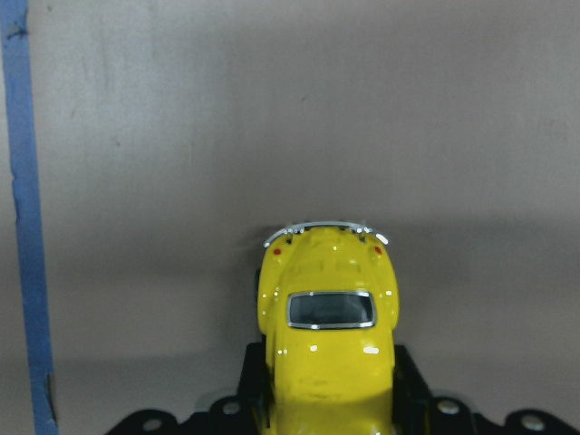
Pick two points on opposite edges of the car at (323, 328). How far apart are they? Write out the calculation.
Real size ≈ 4.2 cm
Edges: (259, 327), (393, 330)
Size in pixels = √((393 - 259)² + (330 - 327)²) = 134 px
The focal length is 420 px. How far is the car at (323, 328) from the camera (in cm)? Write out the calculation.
Distance from the camera = focal length · real size / size in pixels = 420 · 4.2 / 134 = 13.2 cm
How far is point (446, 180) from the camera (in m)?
0.148
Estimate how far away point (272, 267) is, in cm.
13.9
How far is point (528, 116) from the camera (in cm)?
14.6
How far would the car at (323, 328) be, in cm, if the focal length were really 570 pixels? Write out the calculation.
Distance from the camera = focal length · real size / size in pixels = 570 · 4.2 / 134 = 17.9 cm
